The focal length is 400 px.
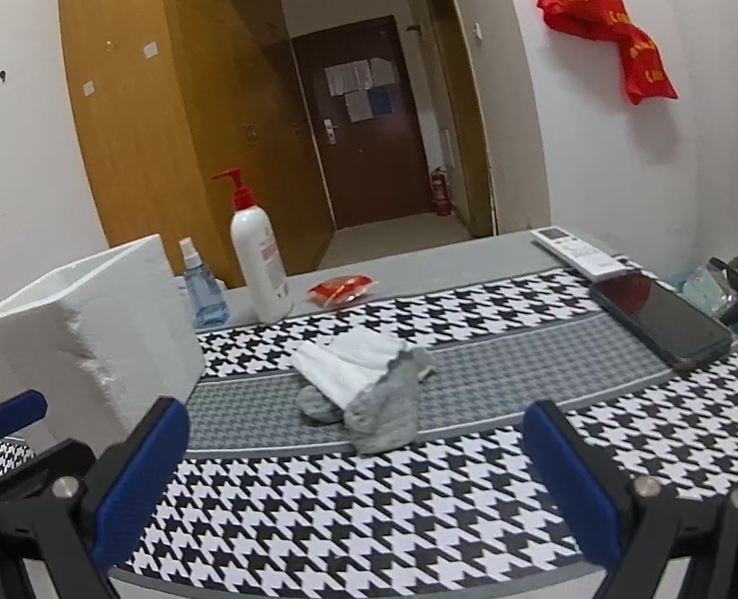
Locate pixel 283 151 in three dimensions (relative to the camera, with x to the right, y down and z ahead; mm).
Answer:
(-593, -1028, 2602)

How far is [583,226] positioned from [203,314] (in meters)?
1.323

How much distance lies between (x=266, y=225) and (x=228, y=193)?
1320 mm

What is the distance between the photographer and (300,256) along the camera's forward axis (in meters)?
2.638

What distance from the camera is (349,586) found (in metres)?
0.171

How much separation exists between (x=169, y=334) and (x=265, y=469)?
0.177 m

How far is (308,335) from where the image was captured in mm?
450

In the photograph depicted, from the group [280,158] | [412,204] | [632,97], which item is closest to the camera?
[632,97]

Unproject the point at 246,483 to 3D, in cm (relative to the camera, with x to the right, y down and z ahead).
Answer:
(-8.6, 13.2, 25.5)

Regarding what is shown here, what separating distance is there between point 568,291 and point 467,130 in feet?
8.225

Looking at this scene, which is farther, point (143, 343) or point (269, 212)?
point (269, 212)

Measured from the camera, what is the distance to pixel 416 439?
10.54 inches

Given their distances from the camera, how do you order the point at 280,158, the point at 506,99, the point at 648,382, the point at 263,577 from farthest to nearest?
the point at 280,158, the point at 506,99, the point at 648,382, the point at 263,577

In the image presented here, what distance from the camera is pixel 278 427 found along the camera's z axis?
31.0 cm

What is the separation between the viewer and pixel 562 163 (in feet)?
4.030

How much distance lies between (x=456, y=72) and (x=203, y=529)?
286.3 centimetres

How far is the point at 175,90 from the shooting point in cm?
126.4

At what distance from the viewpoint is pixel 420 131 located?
3.630 meters

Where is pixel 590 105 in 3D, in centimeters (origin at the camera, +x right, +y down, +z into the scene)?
(78.9, -67.1, 112.7)

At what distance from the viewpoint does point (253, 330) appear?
0.491 metres

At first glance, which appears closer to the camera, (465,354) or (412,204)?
(465,354)

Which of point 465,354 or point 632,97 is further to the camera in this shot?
point 632,97

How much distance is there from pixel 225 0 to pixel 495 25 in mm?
1565
